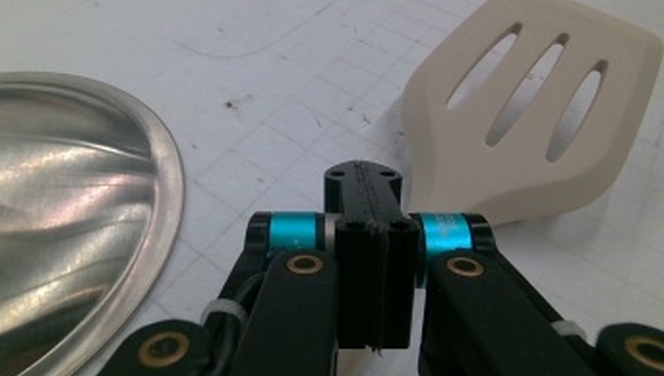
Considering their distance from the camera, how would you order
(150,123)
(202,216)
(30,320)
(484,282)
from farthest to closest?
(150,123), (202,216), (30,320), (484,282)

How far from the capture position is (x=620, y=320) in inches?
5.36

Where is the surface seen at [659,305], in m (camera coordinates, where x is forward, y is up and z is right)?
(0.141, -0.038, 0.107)

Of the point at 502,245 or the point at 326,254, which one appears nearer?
the point at 326,254

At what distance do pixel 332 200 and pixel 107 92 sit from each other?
0.133 metres

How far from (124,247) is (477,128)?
127 millimetres

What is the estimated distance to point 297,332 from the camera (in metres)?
0.055

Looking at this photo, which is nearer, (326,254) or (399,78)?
(326,254)

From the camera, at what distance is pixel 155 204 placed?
14.3cm

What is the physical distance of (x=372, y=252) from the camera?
0.073 metres

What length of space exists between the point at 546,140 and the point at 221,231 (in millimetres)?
117

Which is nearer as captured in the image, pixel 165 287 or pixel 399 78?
pixel 165 287

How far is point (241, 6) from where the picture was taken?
22.8 centimetres

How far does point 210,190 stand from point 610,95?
14.8 centimetres

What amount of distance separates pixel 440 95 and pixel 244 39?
107mm

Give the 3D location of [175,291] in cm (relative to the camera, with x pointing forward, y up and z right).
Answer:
(12.7, -3.2, -4.8)

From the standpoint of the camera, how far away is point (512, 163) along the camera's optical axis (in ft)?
0.483

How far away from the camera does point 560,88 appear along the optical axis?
15.5cm

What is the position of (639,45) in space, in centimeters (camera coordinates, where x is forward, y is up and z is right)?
(15.8, 5.3, 11.4)

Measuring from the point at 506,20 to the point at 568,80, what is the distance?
35 millimetres

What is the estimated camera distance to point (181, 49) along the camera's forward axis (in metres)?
0.200

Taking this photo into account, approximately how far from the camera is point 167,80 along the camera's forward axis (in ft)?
0.609

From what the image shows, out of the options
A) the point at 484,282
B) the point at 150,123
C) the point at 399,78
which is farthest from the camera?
the point at 399,78
